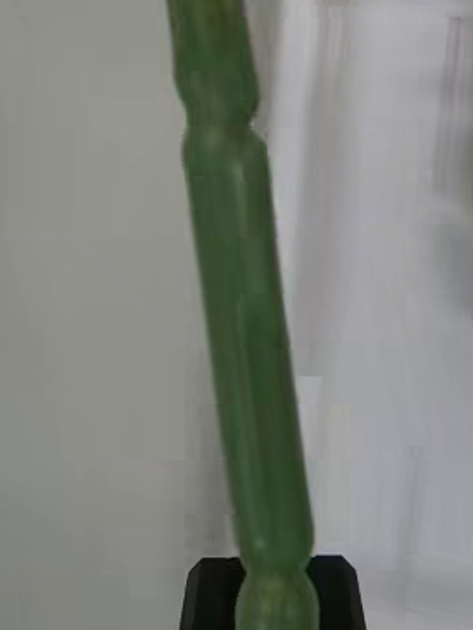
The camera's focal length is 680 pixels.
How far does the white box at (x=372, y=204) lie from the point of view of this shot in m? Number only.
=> 0.286
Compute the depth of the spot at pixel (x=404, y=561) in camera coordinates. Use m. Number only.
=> 0.297
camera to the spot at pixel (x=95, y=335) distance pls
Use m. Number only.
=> 0.318
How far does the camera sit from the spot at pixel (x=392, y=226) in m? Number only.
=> 0.285
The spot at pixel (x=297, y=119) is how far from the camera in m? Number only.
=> 0.270
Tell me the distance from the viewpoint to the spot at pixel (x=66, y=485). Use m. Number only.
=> 0.328
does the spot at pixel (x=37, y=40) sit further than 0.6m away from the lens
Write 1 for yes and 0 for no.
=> 0
